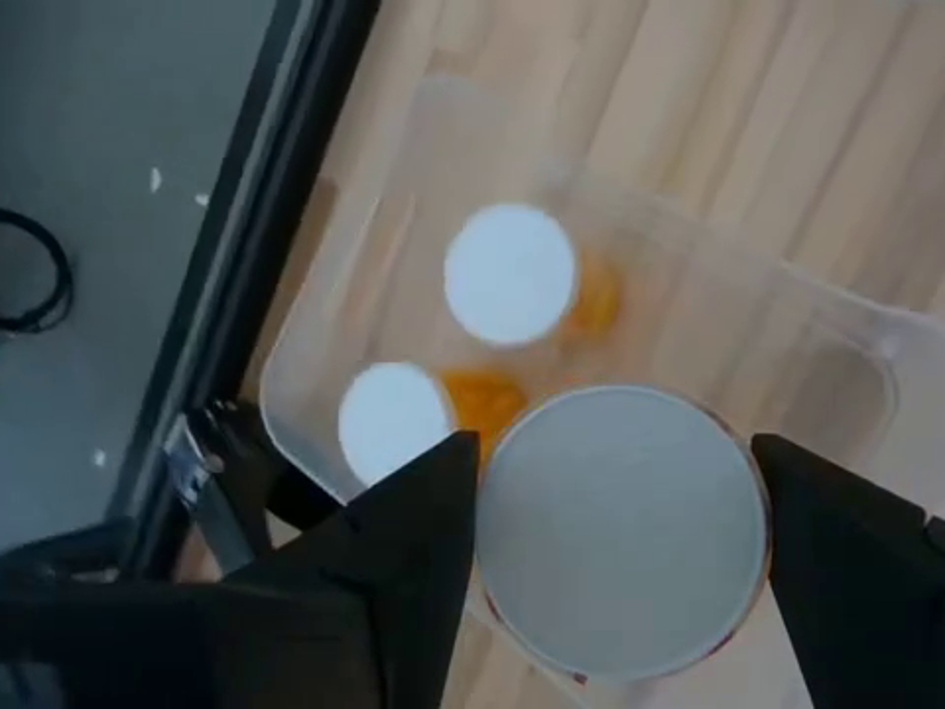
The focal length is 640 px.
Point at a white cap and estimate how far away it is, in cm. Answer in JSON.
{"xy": [512, 255], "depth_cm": 19.3}
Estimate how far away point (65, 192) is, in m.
1.579
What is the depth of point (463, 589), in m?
0.095
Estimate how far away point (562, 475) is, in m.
0.094
